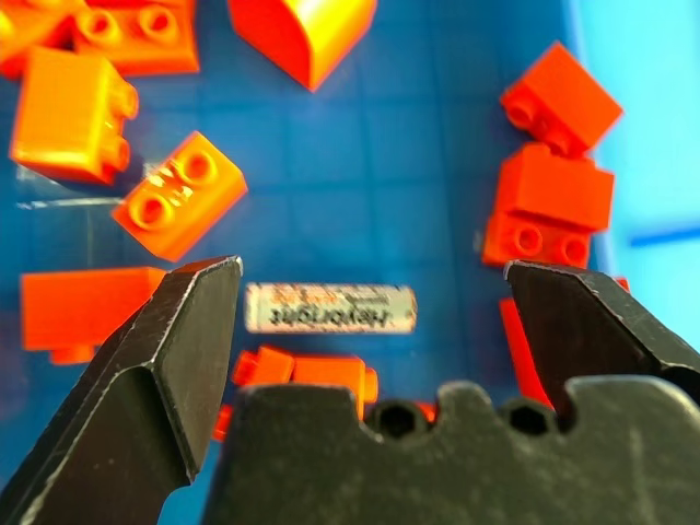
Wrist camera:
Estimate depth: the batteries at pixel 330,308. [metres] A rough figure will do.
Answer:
0.12
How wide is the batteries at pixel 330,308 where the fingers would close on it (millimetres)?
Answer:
14
